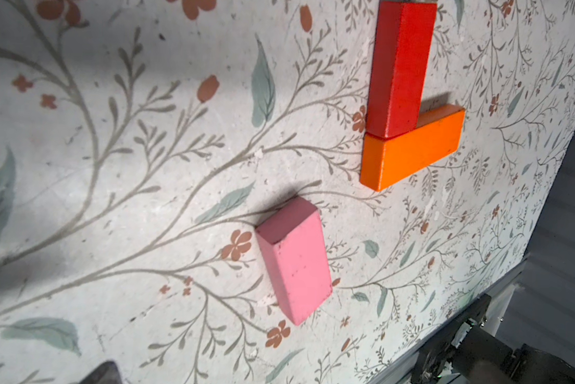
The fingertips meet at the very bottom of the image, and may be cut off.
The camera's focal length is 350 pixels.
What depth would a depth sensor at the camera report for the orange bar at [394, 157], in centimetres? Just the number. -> 19.0
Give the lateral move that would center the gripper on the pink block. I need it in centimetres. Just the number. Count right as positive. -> -0.3
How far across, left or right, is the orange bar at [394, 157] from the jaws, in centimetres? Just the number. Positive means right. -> 5.2
